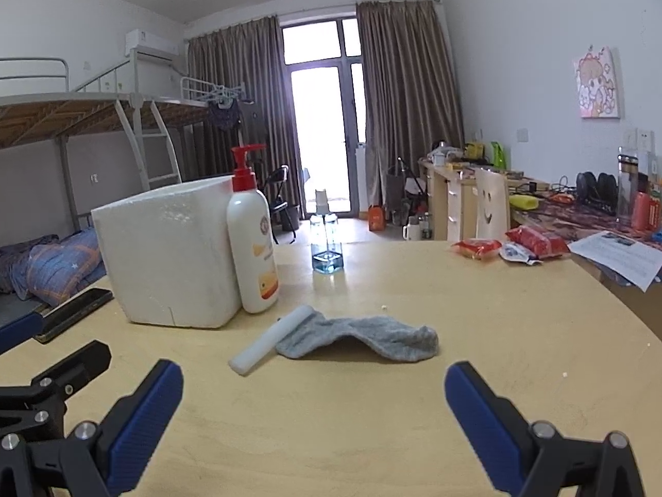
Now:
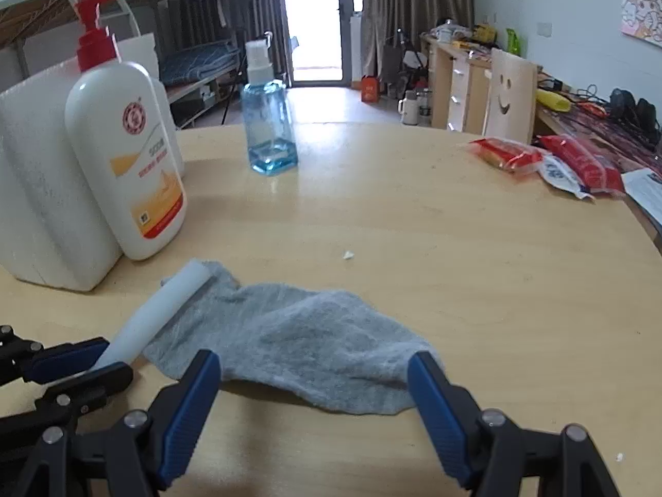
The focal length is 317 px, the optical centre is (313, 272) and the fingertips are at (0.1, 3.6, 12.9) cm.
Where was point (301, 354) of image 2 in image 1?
[367, 334]
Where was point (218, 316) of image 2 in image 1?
[319, 331]
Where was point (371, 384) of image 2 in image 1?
[403, 345]
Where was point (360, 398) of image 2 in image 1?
[398, 352]
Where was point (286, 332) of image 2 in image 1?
[359, 325]
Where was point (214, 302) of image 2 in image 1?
[315, 325]
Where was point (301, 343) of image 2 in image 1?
[367, 329]
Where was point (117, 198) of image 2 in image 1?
[252, 269]
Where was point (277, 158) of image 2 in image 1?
[332, 263]
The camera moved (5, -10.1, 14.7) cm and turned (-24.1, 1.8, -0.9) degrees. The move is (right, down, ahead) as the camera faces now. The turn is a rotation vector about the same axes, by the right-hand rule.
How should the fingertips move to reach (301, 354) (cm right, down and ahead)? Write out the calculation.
Match in image 1: (367, 334)
Lens distortion: small
Without the rotation = (367, 334) rotated by (24.1, -1.8, 0.9) degrees = (357, 199)
Shift in y = 199 - 354 = -155 px
Pixels from centre = 199 - 272 = -73 px
Depth = (focal length * move down - pixels from centre * move ahead) / shift = (317 * (-10.1) - (-73) * 14.7) / (-155) = (-3201.7 - (-1073.1)) / (-155) = -2128.6 / (-155) = 13.7 cm
Right of the camera = (x - centre x) * depth / focal length = (301 - 313) * 13.7 / 317 = -0.5 cm
Down from the camera = (y - centre y) * depth / focal length = (354 - 272) * 13.7 / 317 = 3.5 cm
From the fingertips = (right, down, depth) - fingertips = (-0.5, 3.5, 13.7) - (0.1, 3.6, 12.9) = (-0.6, -0.1, 0.8) cm
Would closing now pinch that exact spot? maybe
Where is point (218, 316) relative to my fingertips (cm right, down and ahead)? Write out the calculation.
Match in image 1: (319, 331)
Lens distortion: small
Without the rotation = (319, 331) rotated by (24.1, -1.8, 0.9) degrees = (309, 196)
Shift in y = 196 - 316 = -120 px
Pixels from centre = 196 - 272 = -76 px
Depth = (focal length * move down - pixels from centre * move ahead) / shift = (317 * (-10.1) - (-76) * 14.7) / (-120) = (-3201.7 - (-1117.2)) / (-120) = -2084.5 / (-120) = 17.4 cm
Right of the camera: about -5.4 cm
Down from the camera: about 2.5 cm
From the fingertips = (right, down, depth) - fingertips = (-5.4, 2.5, 17.4) - (0.1, 3.6, 12.9) = (-5.5, -1.1, 4.5) cm
Would closing now pinch that exact spot? no
